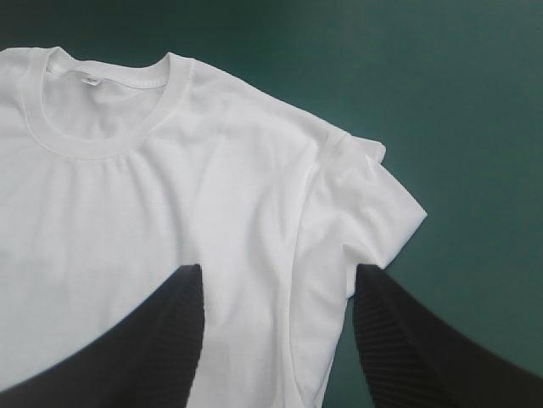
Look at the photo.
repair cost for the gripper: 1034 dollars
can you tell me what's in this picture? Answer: a white t-shirt is lying on a dark green surface, with two dark gripper fingers reaching in from the bottom.
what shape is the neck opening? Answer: it's rounded.
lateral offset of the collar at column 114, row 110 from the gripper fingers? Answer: The left/right displacement of the collar at column 114, row 110 relative to the tool tip is 15.6 cm left.
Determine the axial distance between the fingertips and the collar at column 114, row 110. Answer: Along the gripper's pointing direction, the collar at column 114, row 110 lies ahead of the fingertips by 31.0 cm.
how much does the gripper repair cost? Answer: it costs 1034 dollars.
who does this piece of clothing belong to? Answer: can't tell from the photo
